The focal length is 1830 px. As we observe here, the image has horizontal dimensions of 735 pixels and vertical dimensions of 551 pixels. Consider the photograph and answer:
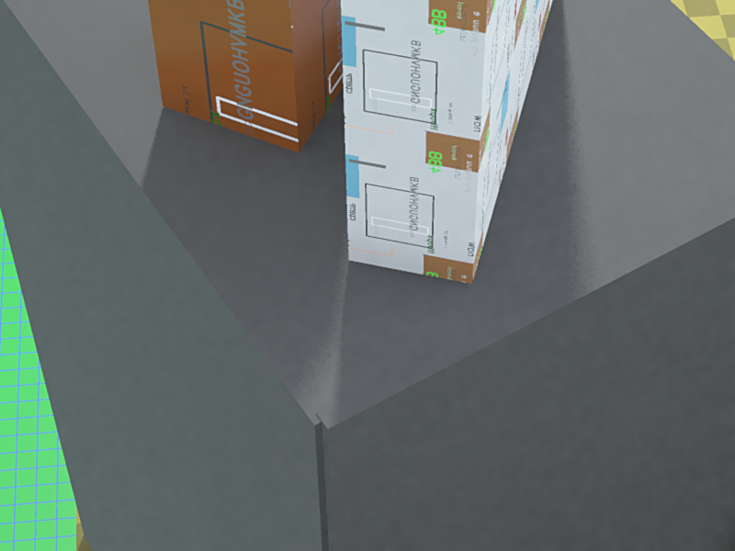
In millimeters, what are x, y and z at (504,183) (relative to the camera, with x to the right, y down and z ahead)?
(63, -42, 837)

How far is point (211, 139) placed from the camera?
85.6 centimetres

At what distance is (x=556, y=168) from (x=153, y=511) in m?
0.45

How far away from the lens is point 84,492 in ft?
4.58

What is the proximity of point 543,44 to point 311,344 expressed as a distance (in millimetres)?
212

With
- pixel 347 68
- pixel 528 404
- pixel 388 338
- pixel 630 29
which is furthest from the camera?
pixel 630 29

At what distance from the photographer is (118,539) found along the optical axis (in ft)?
4.44

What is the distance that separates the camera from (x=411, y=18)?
2.252ft

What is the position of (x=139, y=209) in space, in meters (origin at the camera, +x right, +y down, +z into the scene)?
(-0.107, -0.031, 0.859)

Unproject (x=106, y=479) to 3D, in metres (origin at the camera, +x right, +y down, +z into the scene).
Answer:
(-0.183, 0.143, 1.282)

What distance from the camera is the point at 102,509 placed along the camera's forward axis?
1356 mm

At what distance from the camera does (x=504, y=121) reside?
31.66 inches

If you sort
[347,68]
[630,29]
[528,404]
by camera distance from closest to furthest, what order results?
[347,68], [528,404], [630,29]

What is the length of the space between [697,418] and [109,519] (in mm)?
544

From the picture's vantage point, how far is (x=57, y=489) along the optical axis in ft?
7.63

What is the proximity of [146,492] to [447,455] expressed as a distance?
385 millimetres

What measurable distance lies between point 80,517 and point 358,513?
0.70 meters

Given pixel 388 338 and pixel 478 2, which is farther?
pixel 388 338

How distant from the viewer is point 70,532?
7.496 ft

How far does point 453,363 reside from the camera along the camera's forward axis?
77.3cm

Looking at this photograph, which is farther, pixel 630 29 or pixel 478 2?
pixel 630 29

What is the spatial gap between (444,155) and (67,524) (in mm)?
1643

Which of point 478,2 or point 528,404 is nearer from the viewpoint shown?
point 478,2
